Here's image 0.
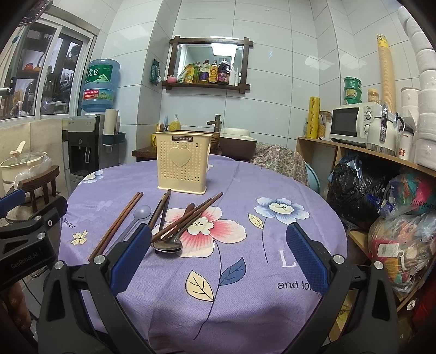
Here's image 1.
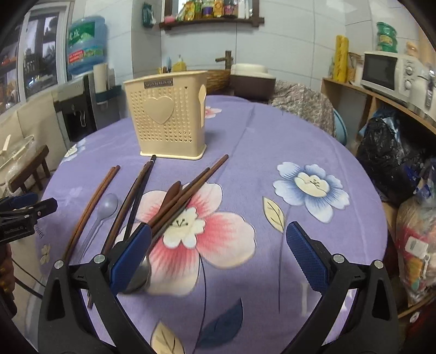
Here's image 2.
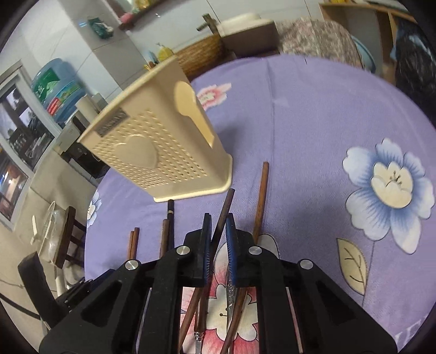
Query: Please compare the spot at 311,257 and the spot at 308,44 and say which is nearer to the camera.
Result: the spot at 311,257
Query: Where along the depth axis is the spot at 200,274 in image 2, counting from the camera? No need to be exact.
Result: 7 cm
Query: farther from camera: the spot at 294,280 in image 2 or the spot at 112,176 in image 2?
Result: the spot at 112,176 in image 2
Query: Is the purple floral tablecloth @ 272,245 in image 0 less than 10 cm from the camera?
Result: no
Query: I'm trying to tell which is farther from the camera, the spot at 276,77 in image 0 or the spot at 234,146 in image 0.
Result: the spot at 276,77 in image 0
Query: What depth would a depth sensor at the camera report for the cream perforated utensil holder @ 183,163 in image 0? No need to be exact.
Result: 42 cm
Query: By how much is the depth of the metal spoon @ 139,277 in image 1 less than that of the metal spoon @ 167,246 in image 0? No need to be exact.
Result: 9 cm
